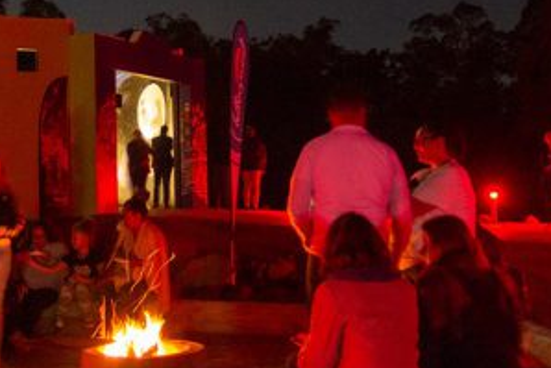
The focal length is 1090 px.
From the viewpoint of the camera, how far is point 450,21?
40089mm

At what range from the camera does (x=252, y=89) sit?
3682 cm

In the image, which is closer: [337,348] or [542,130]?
[337,348]

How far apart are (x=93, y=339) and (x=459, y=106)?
27787mm

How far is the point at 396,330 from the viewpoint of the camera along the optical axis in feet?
14.2

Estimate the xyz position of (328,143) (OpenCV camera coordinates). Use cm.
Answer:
(26, -20, 542)

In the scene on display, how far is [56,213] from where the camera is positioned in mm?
19984

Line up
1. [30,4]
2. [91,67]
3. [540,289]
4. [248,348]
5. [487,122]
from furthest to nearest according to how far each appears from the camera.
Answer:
[30,4], [487,122], [91,67], [540,289], [248,348]

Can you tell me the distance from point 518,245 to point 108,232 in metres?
6.35

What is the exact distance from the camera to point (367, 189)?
5.37m

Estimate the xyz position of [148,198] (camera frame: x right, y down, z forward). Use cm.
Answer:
(-250, 30, 2143)

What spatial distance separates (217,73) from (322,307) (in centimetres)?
3155

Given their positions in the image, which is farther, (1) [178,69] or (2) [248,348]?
(1) [178,69]

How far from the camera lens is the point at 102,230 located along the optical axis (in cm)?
1734

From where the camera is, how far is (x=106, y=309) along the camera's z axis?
8731mm

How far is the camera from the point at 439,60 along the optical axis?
40.4 m

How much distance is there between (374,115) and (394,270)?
3217cm

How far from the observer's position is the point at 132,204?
9496 mm

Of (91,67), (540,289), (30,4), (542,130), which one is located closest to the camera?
(540,289)

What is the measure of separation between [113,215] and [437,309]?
15117 millimetres

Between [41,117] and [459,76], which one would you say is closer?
[41,117]

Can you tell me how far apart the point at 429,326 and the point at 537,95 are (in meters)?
23.7

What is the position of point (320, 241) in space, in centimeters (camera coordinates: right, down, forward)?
(22, 28, 539)
